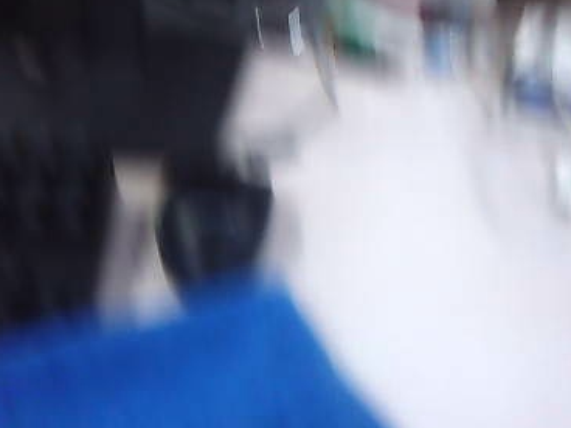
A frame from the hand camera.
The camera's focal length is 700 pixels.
The camera's distance to the rag at (188, 421) comes out to twenty-eight centimetres.
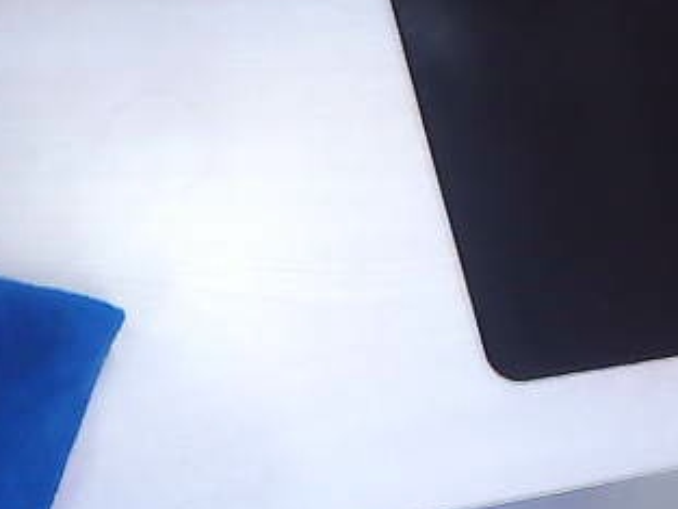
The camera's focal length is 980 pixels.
The camera's distance to the table at (187, 148) comes out to forty-seven centimetres.
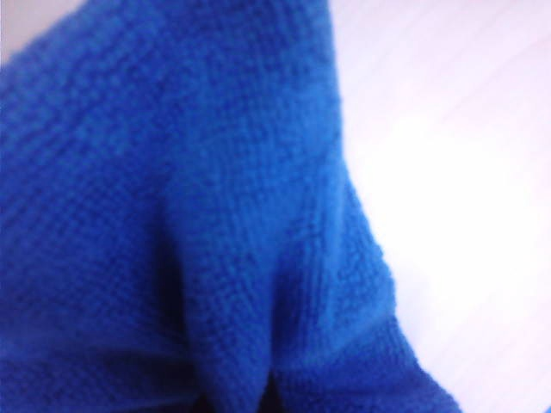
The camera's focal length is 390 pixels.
The camera's distance to the rag at (189, 224) comes out to eight centimetres.
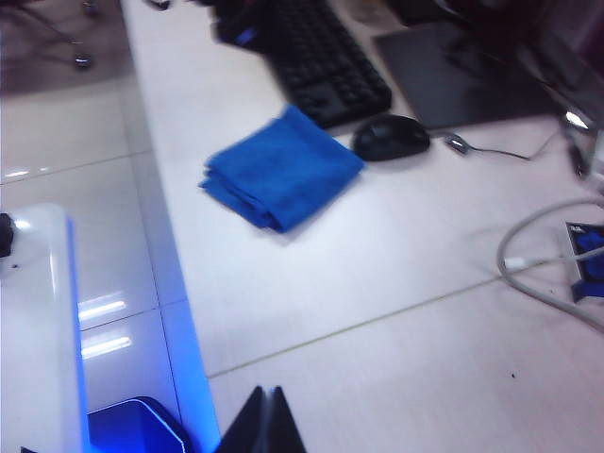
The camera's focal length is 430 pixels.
The camera's distance to the rag at (281, 174) comes out to fifty-five centimetres.
